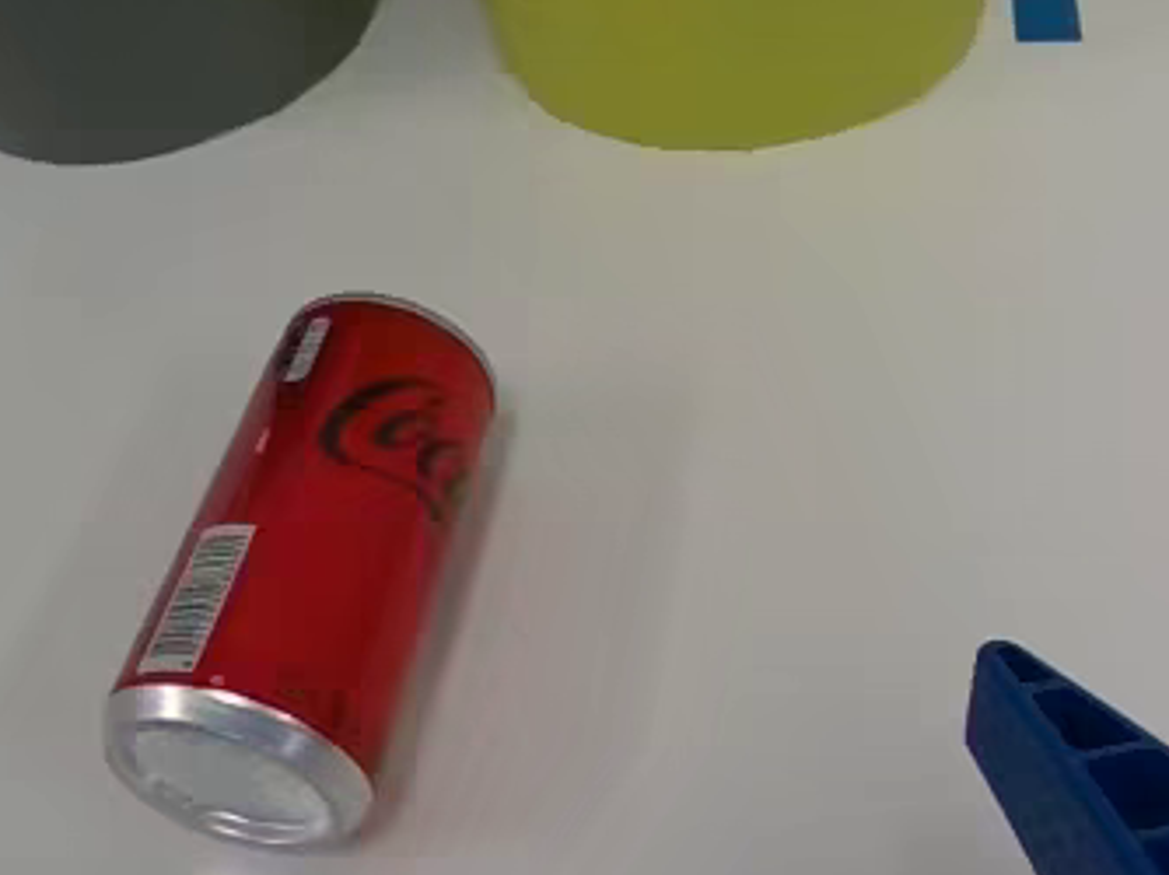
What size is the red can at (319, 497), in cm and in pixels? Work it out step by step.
Real span ≈ 11.4 cm
Edges: (214, 832), (382, 298)
Span in the image = √((382 - 214)² + (832 - 298)²) = 560 px
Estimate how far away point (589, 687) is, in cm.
28.3
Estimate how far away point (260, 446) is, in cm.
27.8
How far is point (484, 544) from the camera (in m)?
0.315
